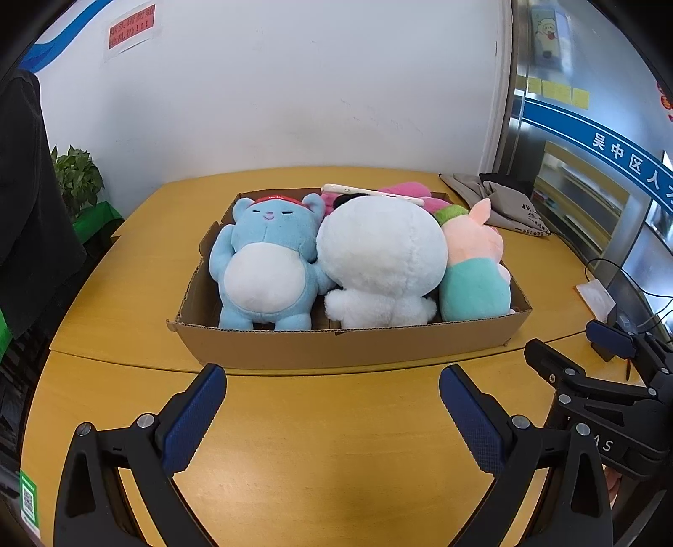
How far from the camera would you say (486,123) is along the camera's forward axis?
0.73m

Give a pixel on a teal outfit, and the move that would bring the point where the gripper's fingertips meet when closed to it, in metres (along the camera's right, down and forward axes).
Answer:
(475, 274), offset (0.174, -0.054, 0.151)

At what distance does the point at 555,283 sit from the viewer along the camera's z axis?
43.6cm

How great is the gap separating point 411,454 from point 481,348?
7.08 inches

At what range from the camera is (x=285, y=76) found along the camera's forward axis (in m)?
0.62

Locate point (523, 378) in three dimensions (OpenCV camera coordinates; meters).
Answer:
(0.274, 0.127, 0.282)

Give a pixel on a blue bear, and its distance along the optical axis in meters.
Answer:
(265, 261), 0.282 meters

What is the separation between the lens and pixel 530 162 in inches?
27.93

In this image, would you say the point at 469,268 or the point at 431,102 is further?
the point at 431,102

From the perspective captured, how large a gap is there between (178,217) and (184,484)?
2.045 ft

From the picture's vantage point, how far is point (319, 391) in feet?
0.93

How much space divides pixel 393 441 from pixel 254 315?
0.697 feet

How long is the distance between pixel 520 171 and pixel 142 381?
130.7 centimetres

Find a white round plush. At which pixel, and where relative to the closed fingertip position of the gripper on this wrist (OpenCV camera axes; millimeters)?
(379, 261), offset (46, -63, 126)

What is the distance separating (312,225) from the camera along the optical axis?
0.33m

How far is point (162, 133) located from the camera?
67.7 cm

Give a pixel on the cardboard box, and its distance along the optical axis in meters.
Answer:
(349,349), 0.270 meters

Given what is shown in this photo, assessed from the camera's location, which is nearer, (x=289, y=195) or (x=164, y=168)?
(x=289, y=195)

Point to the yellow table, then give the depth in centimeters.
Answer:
(320, 442), 23.8 centimeters

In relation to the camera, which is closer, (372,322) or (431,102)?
(372,322)

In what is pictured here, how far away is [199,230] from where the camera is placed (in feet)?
1.75

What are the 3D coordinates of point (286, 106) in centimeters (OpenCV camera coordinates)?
(-15.5, -61.2, 69.7)
